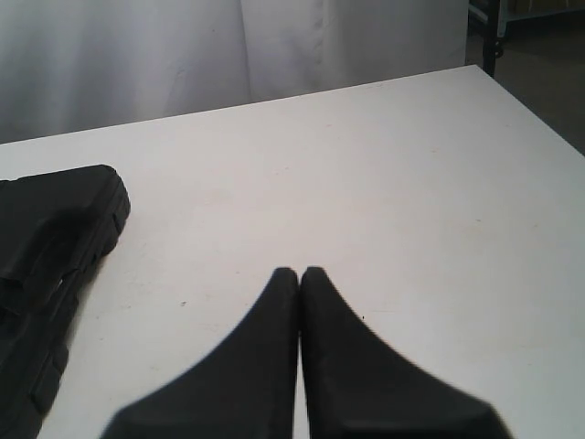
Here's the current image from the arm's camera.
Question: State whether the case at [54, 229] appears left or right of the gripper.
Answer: Left.

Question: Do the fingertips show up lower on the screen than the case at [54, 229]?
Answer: Yes.

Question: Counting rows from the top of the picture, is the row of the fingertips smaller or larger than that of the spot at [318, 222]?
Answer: Larger.

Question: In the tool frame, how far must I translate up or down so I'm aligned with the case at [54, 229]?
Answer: 90 mm down.

